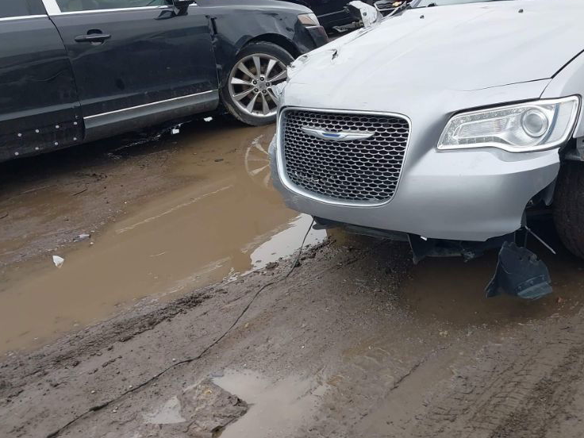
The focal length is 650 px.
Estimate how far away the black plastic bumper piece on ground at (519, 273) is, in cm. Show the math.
Edge pixels: (485, 288), (552, 288)
Physical size: about 27.0 cm
Size in pixels = 552 - 485 = 67 px
Depth = focal length * physical size / size in pixels = 650 * 27.0 / 67 = 261.9 cm
